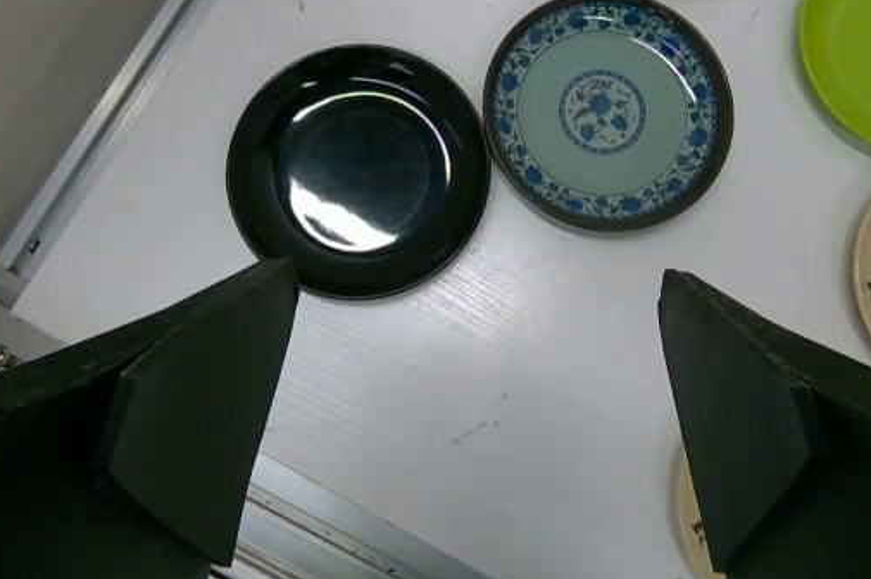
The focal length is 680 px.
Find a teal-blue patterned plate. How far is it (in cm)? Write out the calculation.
Position in the image: (609, 105)
Opposite edges: (485, 111), (732, 111)
Size in the image = 732 - 485 = 247 px
Actual size ≈ 14.9 cm
Distance from the camera = focal length * actual size / size in the image = 680 * 14.9 / 247 = 41.0 cm
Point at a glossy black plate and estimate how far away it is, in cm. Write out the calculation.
Position in the image: (356, 155)
Opposite edges: (255, 95), (463, 244)
Size in the image = sqrt((463 - 255)^2 + (244 - 95)^2) = 256 px
Actual size ≈ 14.7 cm
Distance from the camera = focal length * actual size / size in the image = 680 * 14.7 / 256 = 39.0 cm
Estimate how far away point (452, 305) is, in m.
0.391
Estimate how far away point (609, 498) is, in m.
0.376
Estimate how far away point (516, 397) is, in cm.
38.3
